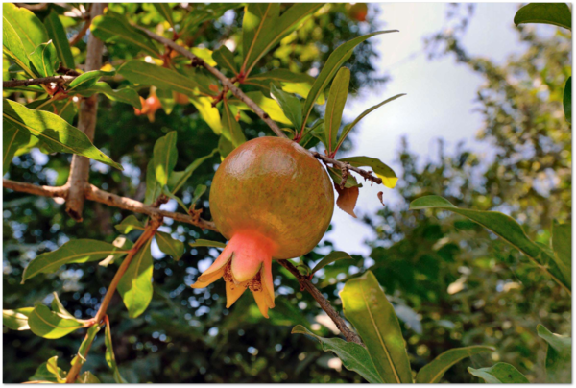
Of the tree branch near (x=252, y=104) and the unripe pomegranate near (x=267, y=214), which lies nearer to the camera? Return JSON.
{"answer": "unripe pomegranate"}
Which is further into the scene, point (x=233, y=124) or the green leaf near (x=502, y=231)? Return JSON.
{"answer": "point (x=233, y=124)"}
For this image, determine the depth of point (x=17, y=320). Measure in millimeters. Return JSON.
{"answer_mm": 321}
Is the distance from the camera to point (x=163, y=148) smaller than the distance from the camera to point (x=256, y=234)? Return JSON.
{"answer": false}
